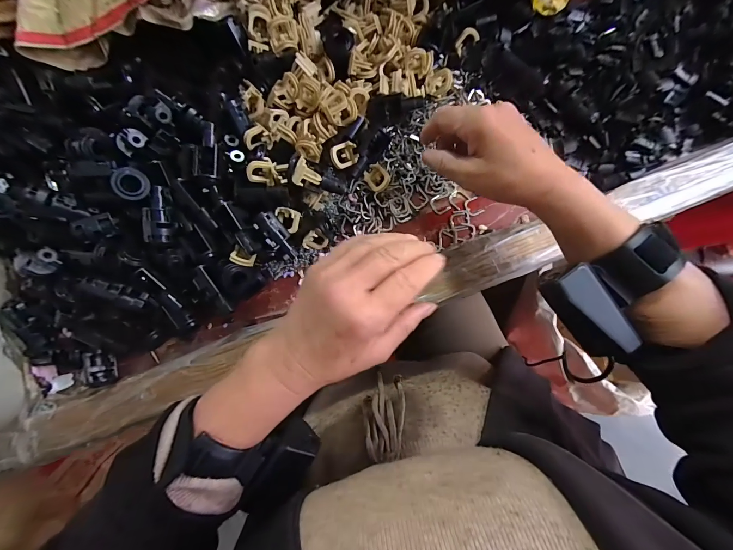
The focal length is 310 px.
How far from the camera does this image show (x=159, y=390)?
303 millimetres

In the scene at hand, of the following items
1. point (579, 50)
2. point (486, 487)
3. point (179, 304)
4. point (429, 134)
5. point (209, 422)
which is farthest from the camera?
point (579, 50)

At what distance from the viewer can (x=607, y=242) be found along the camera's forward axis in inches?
8.26

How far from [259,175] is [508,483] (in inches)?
11.84

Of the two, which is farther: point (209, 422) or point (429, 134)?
point (429, 134)

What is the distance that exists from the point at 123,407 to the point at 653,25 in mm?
672

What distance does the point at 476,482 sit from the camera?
6.04 inches

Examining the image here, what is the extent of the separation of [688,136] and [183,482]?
0.520m

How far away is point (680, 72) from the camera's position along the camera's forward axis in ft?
1.016

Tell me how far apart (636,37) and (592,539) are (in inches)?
17.68

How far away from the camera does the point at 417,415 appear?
0.921ft

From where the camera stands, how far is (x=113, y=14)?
0.903ft

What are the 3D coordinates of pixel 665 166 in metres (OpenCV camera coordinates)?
(0.310, -0.113, 0.321)

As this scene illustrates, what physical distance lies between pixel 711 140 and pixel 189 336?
57.5 centimetres

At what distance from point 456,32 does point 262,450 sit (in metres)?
0.432

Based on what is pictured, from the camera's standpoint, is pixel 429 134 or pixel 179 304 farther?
pixel 179 304

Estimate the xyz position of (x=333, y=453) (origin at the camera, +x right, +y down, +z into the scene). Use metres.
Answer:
(-0.029, 0.157, 0.272)

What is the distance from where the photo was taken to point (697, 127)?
0.313 meters

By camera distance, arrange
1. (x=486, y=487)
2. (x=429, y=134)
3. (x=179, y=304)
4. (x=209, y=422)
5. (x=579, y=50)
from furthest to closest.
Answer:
(x=579, y=50), (x=179, y=304), (x=429, y=134), (x=209, y=422), (x=486, y=487)

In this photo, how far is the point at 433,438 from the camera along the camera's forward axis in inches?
10.19

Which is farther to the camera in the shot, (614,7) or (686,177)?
(614,7)

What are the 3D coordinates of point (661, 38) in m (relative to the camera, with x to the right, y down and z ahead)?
(0.306, -0.246, 0.322)

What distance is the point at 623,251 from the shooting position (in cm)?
20.6
